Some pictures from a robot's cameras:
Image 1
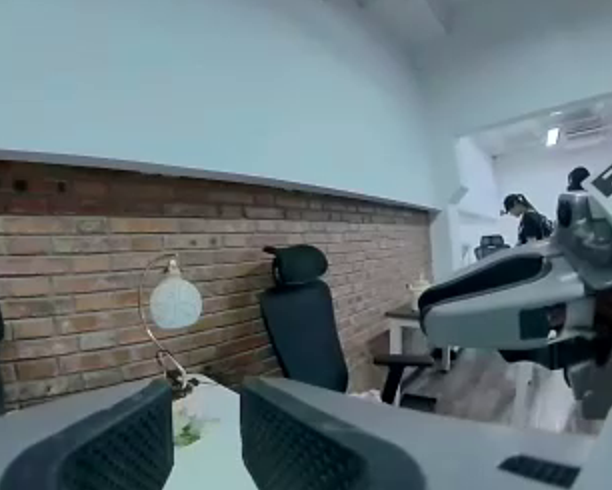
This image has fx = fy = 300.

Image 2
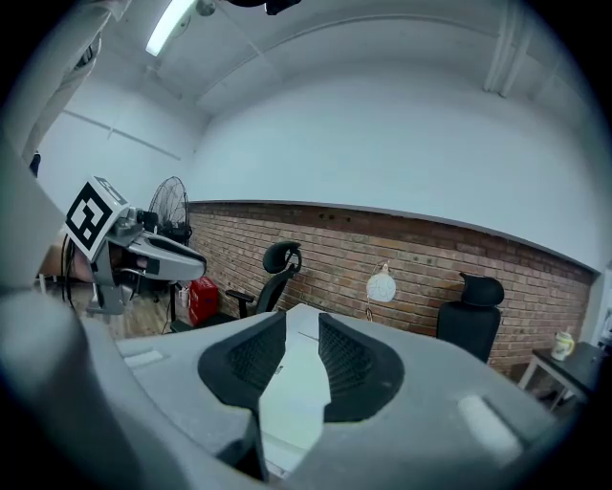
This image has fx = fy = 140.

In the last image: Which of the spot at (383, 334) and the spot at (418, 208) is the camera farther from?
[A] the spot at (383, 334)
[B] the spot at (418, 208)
[B]
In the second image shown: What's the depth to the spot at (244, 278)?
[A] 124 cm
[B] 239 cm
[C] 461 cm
[A]
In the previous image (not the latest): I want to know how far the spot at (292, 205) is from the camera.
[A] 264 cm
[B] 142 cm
[B]
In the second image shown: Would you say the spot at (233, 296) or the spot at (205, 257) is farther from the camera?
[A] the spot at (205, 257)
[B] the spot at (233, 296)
[A]
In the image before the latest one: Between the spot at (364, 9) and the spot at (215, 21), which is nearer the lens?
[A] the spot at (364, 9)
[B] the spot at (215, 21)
[B]
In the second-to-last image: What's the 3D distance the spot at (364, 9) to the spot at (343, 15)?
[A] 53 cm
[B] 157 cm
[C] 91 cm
[A]
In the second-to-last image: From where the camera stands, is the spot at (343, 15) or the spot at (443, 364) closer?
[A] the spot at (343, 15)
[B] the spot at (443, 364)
[A]
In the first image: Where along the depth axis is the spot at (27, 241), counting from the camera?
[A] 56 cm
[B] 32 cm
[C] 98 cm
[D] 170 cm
[A]
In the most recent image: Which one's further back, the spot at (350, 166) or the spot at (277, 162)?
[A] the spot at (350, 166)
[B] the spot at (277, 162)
[B]
